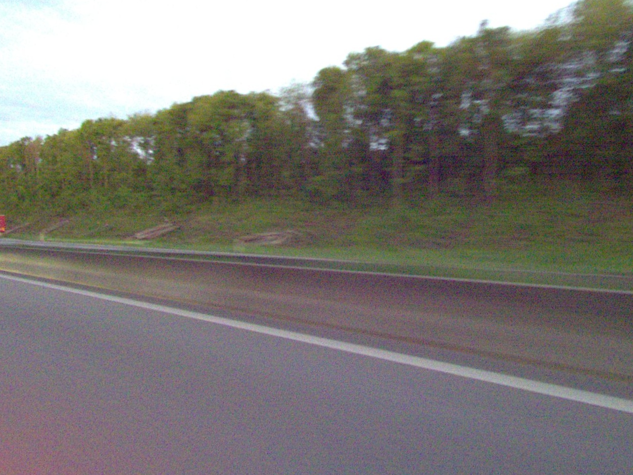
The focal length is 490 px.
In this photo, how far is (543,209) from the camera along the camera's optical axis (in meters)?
53.3

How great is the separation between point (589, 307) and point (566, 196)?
56430mm

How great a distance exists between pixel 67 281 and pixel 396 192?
56.0 meters

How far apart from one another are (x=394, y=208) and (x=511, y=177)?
54.4 feet

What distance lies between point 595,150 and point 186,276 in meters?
65.1

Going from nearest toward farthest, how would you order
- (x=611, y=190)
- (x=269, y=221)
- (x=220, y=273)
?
(x=220, y=273), (x=611, y=190), (x=269, y=221)

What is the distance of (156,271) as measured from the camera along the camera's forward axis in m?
10.9

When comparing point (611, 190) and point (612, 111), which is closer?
point (611, 190)

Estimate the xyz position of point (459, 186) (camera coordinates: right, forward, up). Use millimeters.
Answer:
(18090, 60613, 6217)

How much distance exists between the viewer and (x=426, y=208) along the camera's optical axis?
6367 centimetres

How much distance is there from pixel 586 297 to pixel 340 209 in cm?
7143

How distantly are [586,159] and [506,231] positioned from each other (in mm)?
17757

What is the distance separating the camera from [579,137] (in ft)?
175

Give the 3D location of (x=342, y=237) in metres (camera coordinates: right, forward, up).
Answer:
(3.43, 63.34, 0.05)

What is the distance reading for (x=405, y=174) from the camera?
243 ft

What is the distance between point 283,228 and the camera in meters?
74.2

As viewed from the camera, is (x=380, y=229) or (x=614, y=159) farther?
(x=380, y=229)

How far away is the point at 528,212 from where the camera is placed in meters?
52.8

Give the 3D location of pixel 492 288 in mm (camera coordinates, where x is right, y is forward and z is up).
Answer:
(2029, 5554, -575)

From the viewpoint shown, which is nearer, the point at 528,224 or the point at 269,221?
the point at 528,224

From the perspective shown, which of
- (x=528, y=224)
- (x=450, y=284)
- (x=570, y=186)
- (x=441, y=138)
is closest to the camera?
(x=450, y=284)

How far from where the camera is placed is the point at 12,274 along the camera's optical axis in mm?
17195

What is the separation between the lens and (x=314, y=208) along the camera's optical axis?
7976cm
